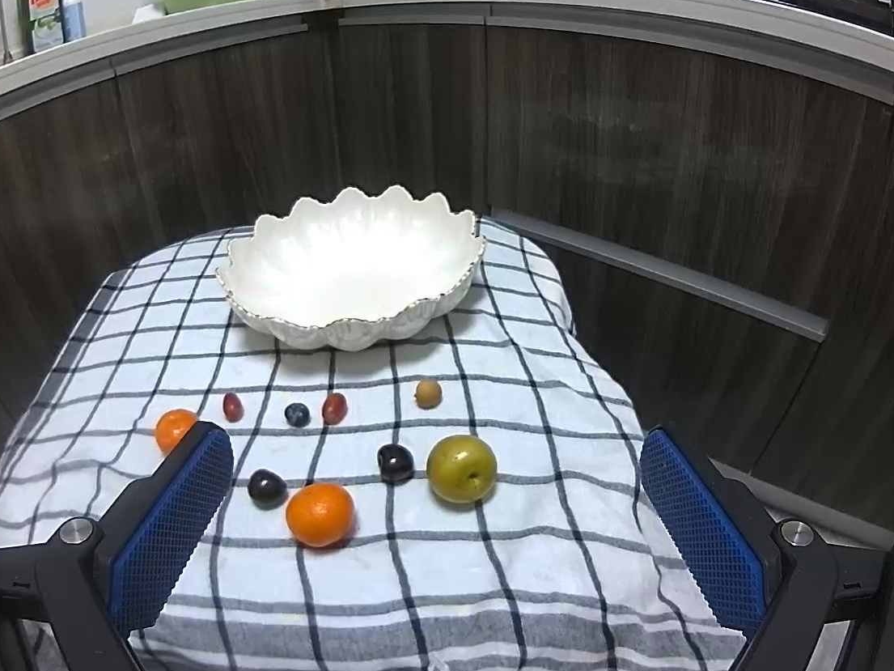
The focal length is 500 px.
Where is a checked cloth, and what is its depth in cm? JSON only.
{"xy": [544, 615], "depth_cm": 23.6}
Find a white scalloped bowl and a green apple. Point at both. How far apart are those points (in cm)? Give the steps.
White scalloped bowl: at (350, 271), depth ~ 58.7 cm
Green apple: at (463, 465), depth ~ 30.8 cm
Gap across the image ~ 17.5 cm
Depth gap = 58.7 - 30.8 = 27.9 cm
Distance = sqrt(gap across the image**2 + depth gap**2) = sqrt(17.5**2 + 27.9**2) = 32.9 cm
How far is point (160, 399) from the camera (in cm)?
41.3
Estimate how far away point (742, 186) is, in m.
0.549
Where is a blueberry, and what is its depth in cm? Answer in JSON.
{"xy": [396, 465], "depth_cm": 33.4}
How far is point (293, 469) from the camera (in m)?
0.353
